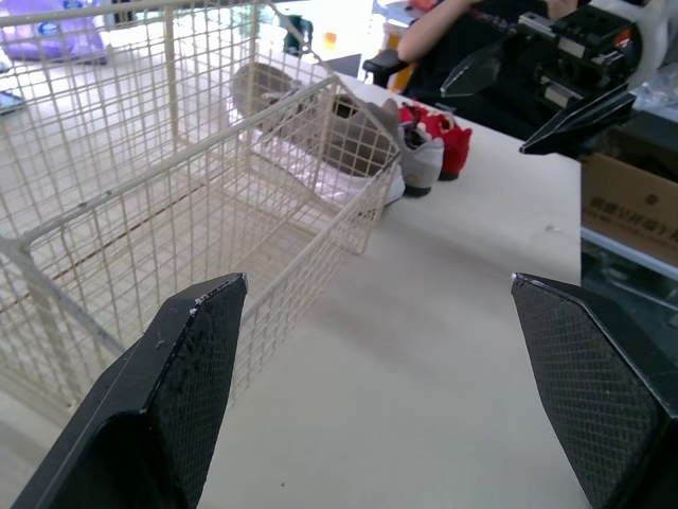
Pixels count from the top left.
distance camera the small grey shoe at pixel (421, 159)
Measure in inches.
about 18.2 in

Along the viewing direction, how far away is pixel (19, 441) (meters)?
about 0.219 m

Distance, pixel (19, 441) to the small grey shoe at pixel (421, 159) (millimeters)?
about 412 mm

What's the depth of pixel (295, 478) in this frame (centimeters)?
about 22.9 cm

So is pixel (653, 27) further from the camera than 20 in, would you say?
no

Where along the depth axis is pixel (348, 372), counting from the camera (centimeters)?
about 28.8 cm

